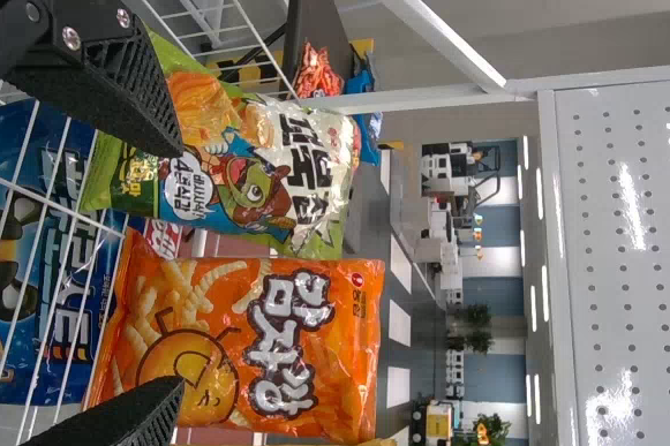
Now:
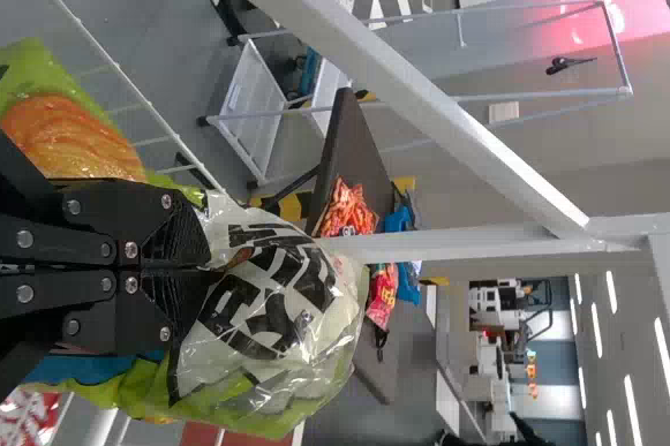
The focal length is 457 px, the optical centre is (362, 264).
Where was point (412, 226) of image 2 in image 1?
[371, 89]
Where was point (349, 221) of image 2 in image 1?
[319, 85]
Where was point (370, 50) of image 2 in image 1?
out of view
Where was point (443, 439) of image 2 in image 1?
[397, 296]
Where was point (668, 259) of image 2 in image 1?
[546, 105]
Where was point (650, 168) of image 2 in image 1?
[594, 33]
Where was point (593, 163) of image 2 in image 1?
[543, 26]
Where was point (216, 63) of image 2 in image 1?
out of view
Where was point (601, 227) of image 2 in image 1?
[512, 86]
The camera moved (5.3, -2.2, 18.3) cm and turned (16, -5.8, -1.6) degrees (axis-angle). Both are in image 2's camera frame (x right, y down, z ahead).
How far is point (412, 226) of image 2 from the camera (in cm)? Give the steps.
Same point in image 1: (371, 89)
Lens distortion: small
Without the rotation = (371, 89) rotated by (-16, 5.8, 1.6) degrees = (419, 225)
Parallax in x = 419 - 412 = 7 px, too small to triangulate
Estimated depth ≈ 170.1 cm
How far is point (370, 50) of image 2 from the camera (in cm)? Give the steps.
Same point in image 1: out of view, so can't triangulate
Estimated depth ≈ 18.3 cm
